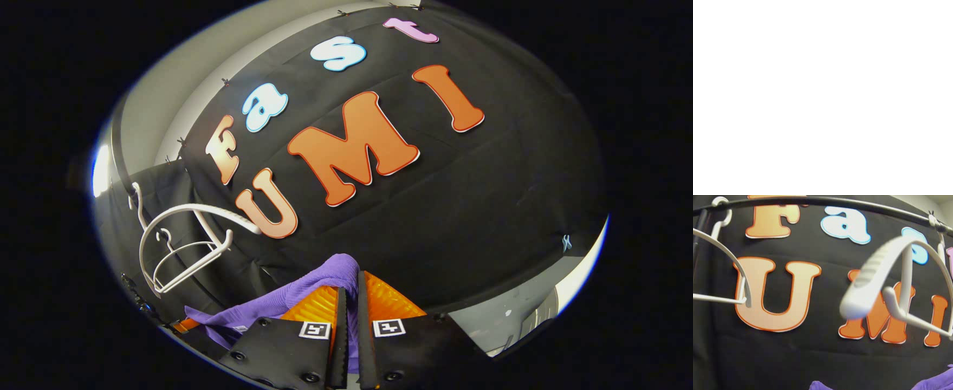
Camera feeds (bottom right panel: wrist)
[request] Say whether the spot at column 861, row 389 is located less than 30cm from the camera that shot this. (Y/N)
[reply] N
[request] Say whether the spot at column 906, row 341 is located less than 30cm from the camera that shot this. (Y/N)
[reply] N
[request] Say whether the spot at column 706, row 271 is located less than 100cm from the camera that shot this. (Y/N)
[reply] Y
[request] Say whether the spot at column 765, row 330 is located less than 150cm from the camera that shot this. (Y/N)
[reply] Y
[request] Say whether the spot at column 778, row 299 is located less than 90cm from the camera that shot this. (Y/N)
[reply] Y
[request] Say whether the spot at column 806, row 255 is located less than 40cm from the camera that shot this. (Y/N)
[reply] N
